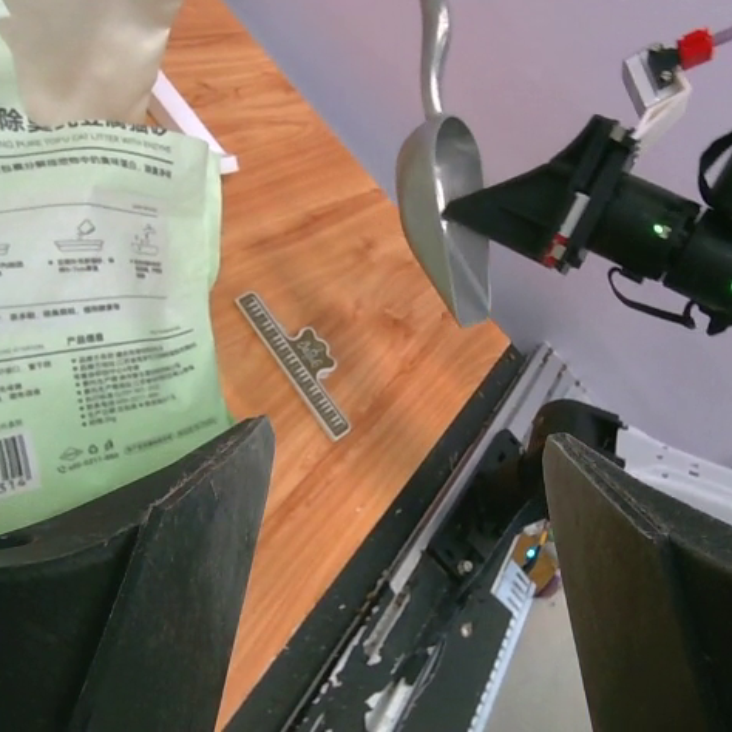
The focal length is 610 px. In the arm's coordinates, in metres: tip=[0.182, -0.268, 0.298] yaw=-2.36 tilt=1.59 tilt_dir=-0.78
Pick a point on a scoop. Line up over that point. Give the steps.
Scoop: at (464, 275)
Where the gripper would land: (91, 674)
Gap right in the image ≈ 0.120 m
Gap up in the image ≈ 0.246 m
Image right, in the arm's axes = (cos(yaw), sin(yaw)) = (cos(-2.36), sin(-2.36)) = (-0.710, -0.704)
Image up, in the arm's axes = (-sin(yaw), cos(yaw)) = (0.704, -0.710)
Move = gap right * image right + gap up * image up = 0.120 * (-0.710, -0.704) + 0.246 * (0.704, -0.710) = (0.088, -0.259) m
Target = tip + move = (0.182, -0.268) + (0.088, -0.259) = (0.270, -0.527) m
Length of the move = sqrt(0.088^2 + (-0.259)^2) = 0.274 m
Lined up before moving (within 0.02 m)? 0.274 >= 0.02, so no
